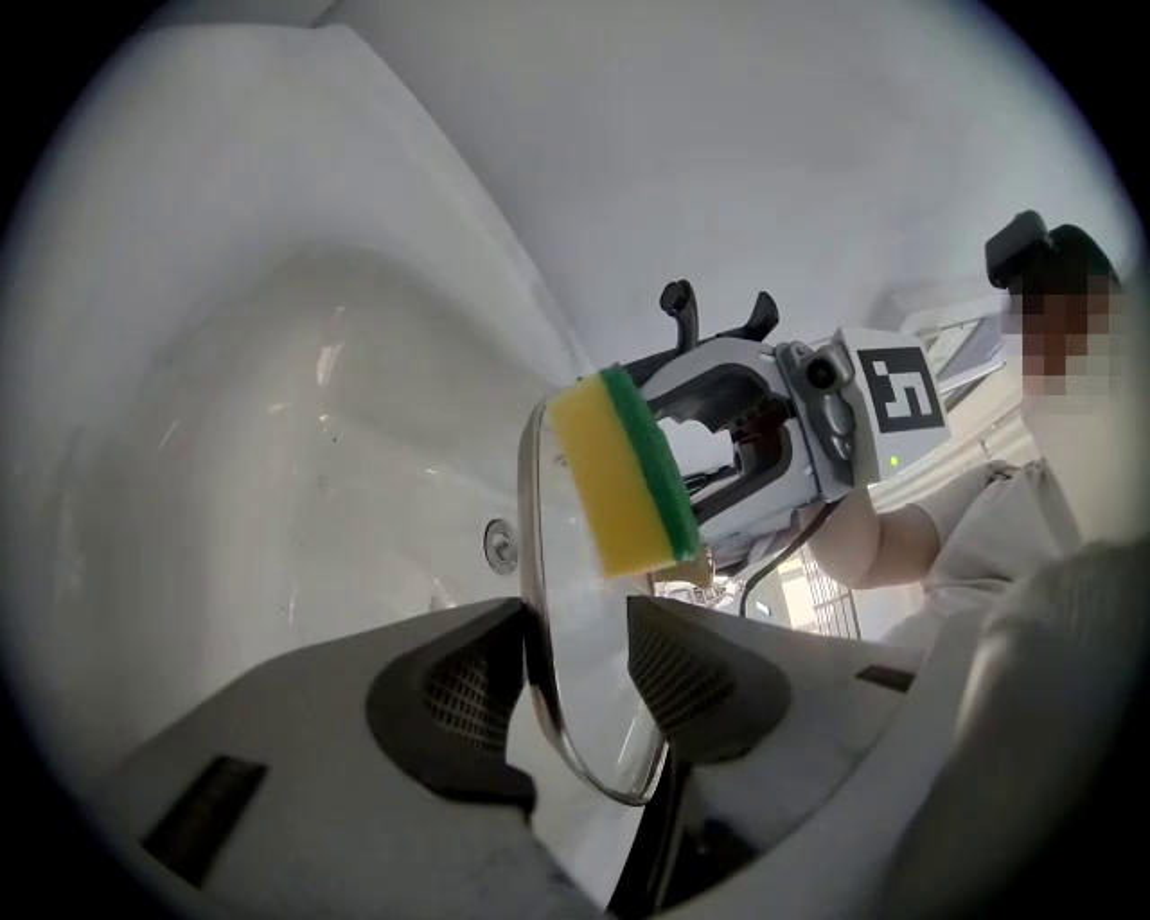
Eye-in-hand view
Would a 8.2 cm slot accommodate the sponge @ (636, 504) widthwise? yes
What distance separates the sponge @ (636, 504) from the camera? About 8.7 cm from the camera.
